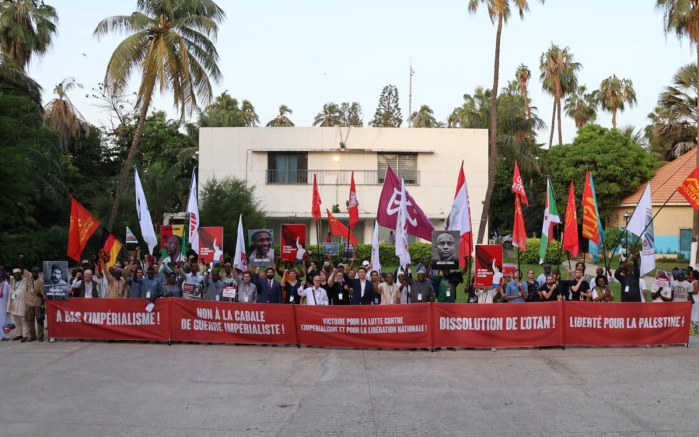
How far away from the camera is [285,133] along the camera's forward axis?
33.4 meters

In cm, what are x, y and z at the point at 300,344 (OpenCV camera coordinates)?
(-92, 238, 1245)

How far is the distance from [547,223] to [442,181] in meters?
18.4

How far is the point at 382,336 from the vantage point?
12.2 metres

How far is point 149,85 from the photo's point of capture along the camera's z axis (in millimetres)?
24297

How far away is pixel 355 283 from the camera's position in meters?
12.8

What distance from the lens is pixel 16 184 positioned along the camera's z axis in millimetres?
20750

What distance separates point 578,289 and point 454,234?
8.70ft

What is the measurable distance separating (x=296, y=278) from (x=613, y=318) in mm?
6108

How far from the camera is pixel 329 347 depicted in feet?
40.6

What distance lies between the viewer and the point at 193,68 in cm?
2484

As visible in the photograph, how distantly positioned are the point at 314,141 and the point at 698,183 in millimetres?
21544

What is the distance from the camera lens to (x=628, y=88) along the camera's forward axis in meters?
54.9

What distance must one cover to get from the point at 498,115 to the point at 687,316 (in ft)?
108

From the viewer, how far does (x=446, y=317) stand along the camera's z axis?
39.7 ft

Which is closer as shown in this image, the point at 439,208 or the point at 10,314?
the point at 10,314

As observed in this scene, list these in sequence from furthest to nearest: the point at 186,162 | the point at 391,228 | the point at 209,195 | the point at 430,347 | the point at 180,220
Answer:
the point at 186,162
the point at 180,220
the point at 209,195
the point at 391,228
the point at 430,347

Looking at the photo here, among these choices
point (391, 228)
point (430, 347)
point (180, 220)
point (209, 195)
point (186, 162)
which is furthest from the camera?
point (186, 162)

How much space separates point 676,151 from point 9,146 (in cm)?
3992

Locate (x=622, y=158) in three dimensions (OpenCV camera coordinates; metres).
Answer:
(15.77, -3.44, 38.09)

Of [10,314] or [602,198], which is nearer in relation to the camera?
[10,314]

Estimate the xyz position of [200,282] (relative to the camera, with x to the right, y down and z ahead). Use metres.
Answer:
(-3.07, 1.32, 13.60)
